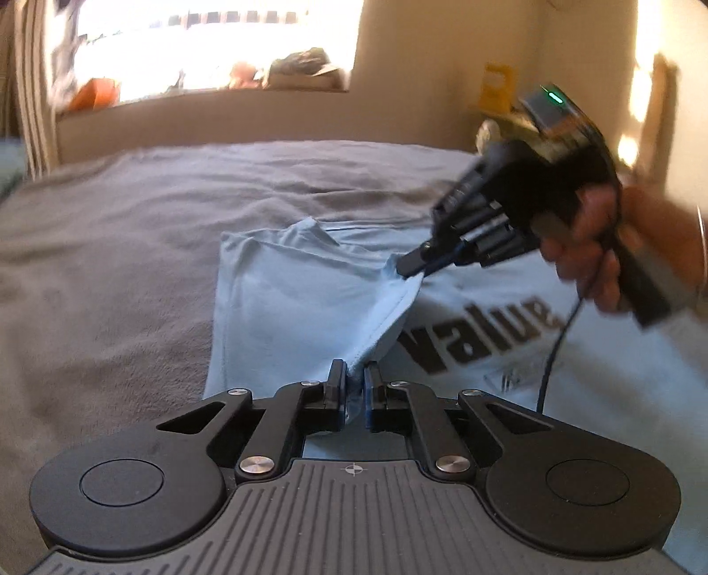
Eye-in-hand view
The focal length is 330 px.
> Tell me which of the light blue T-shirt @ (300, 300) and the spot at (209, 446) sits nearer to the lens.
spot at (209, 446)
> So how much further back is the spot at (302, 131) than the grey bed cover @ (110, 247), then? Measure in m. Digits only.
1.092
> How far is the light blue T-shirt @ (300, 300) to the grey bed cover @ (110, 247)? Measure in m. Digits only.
0.241
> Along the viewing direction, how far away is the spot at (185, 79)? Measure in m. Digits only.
1.526
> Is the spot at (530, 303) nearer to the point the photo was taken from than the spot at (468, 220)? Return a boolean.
False
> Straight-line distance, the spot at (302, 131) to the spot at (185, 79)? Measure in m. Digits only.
0.980
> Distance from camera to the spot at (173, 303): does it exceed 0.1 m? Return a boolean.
True
